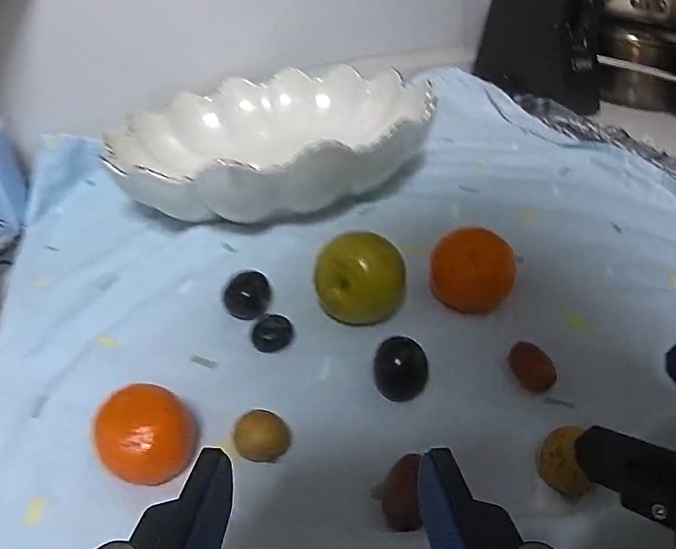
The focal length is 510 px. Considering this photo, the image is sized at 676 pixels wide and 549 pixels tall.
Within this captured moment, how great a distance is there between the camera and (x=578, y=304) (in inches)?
10.36

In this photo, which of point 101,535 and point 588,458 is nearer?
point 588,458

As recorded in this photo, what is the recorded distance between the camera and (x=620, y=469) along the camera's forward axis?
11.7 cm

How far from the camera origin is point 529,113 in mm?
554

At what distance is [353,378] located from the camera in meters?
0.235

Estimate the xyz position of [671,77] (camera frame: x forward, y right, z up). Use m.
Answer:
(0.532, 0.445, 0.278)

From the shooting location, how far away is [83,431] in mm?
214

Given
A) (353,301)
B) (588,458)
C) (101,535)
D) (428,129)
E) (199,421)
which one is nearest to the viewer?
(588,458)

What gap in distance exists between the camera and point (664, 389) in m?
0.205

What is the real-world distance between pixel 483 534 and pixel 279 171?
0.258 m

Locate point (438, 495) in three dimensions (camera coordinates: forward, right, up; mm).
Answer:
(98, 22, -46)

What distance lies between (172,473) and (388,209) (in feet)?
0.809

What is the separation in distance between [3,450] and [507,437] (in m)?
0.244

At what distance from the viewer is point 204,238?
1.166ft

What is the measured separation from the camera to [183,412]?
0.200 meters

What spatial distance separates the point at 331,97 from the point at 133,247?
264 mm

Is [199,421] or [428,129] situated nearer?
[199,421]

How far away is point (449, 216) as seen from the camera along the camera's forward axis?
353mm

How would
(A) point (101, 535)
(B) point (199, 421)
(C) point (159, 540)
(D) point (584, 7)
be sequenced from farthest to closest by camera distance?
(D) point (584, 7) → (B) point (199, 421) → (A) point (101, 535) → (C) point (159, 540)

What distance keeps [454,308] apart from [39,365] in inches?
9.53

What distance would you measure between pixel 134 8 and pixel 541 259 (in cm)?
44.8

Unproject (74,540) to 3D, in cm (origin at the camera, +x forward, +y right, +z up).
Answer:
(16.5, -10.9, -10.7)

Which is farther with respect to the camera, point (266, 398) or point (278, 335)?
point (278, 335)
